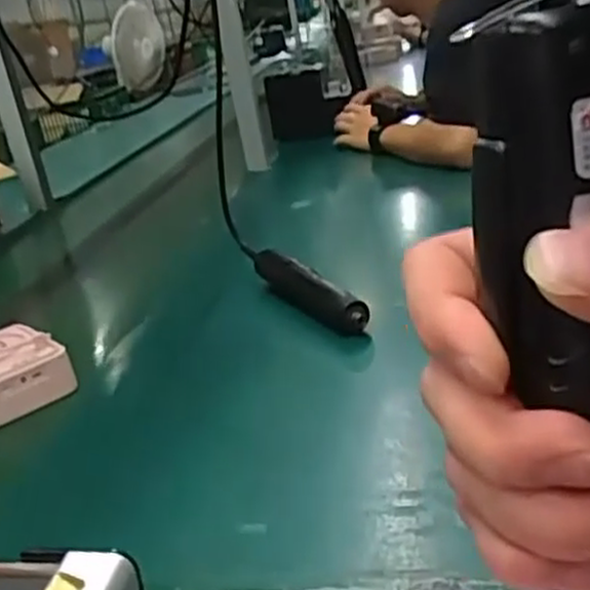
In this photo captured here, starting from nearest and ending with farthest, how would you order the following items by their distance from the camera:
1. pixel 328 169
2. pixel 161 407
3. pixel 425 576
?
1. pixel 425 576
2. pixel 161 407
3. pixel 328 169

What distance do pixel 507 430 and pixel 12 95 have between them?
4.759 ft

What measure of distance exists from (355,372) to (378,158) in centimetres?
73.2

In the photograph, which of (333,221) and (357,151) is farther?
(357,151)

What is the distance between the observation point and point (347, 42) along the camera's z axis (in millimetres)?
1625

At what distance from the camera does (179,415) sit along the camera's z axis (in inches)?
30.07

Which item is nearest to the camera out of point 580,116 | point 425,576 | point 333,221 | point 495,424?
point 580,116

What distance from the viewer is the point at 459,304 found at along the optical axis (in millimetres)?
190

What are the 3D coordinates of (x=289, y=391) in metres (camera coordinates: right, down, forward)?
(-0.005, 0.091, 0.748)

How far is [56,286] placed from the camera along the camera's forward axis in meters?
1.325

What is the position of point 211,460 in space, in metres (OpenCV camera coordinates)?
(-0.081, 0.162, 0.780)

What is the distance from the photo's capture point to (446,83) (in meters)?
1.329

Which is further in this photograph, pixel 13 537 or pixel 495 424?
pixel 13 537

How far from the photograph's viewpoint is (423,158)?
1.304 meters

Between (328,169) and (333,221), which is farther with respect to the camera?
(328,169)

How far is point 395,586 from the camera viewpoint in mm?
433

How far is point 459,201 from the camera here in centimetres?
127.4

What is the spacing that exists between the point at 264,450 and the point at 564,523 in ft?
1.992

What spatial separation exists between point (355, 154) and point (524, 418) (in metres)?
1.307

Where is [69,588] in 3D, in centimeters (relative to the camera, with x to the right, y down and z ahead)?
(-7.0, 9.1, 24.7)

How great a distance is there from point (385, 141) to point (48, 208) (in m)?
0.677

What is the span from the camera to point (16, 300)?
4.021 feet

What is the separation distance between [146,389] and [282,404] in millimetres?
130
